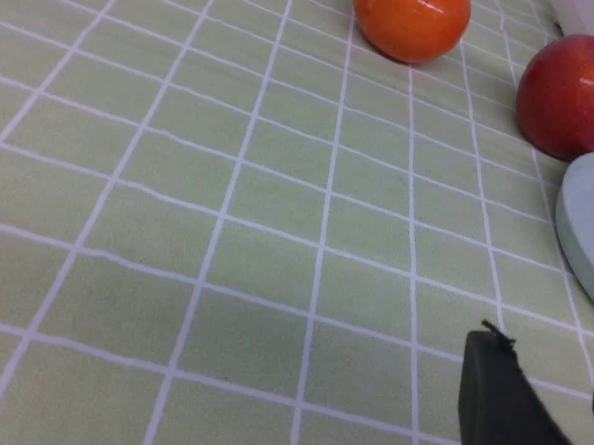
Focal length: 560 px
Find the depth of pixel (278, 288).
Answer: 232 mm.
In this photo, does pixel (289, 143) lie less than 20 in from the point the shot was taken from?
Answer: Yes.
